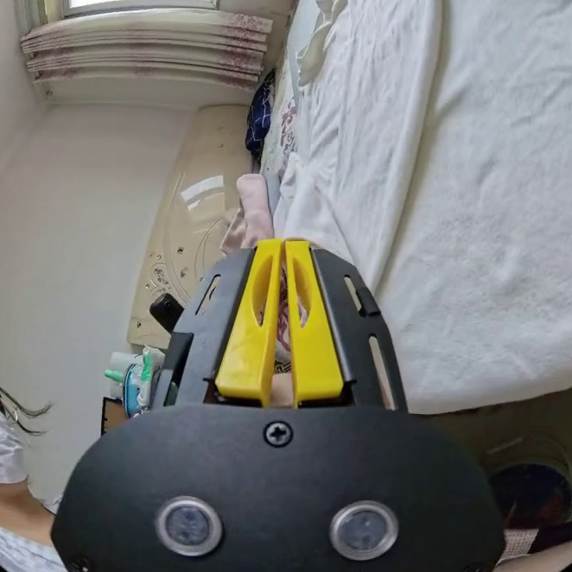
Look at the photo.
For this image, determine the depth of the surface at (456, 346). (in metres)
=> 0.22 metres
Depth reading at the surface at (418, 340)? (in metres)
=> 0.27 metres
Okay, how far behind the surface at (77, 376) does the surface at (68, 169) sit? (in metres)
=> 0.33 metres
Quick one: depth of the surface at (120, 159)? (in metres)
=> 2.20 metres
